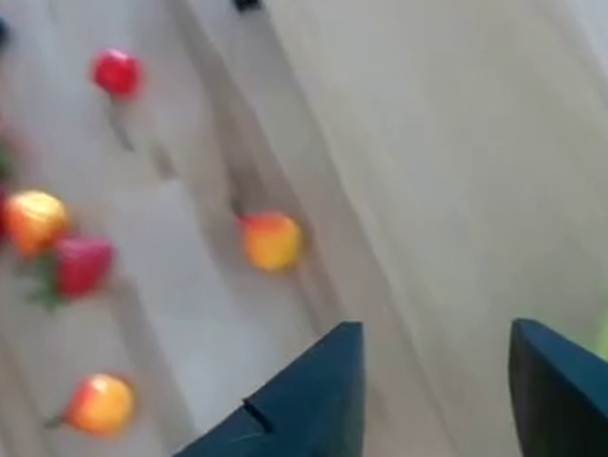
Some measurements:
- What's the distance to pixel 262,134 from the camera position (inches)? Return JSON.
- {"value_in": 15.4}
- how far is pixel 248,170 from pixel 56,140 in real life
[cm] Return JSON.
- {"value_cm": 11.2}
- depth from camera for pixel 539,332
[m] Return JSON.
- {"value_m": 0.096}
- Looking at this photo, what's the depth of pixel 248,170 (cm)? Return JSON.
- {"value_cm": 38.9}
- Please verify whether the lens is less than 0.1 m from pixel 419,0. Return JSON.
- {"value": false}
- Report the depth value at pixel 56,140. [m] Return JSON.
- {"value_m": 0.400}
